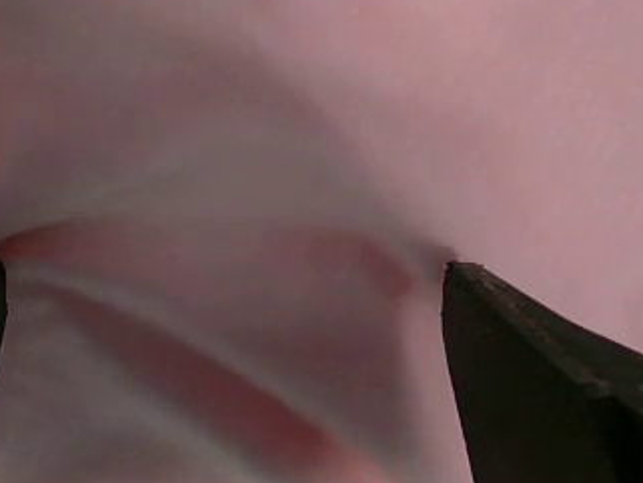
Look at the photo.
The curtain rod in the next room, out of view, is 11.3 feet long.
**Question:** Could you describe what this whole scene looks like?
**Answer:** It is a blurry close-up of a soft, pinkish surface that looks like fabric, with folds and redder patches toward the lower left. A dark, pointed gripper finger comes in from the lower right, and a sliver of something dark shows at the left edge.

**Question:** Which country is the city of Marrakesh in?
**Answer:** Morocco

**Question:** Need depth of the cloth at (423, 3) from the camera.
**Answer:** About 14.4 centimetres

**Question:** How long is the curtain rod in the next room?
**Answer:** 11.3 feet

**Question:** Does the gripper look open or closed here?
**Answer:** It looks open.

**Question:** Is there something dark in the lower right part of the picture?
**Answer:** Yes, there is.

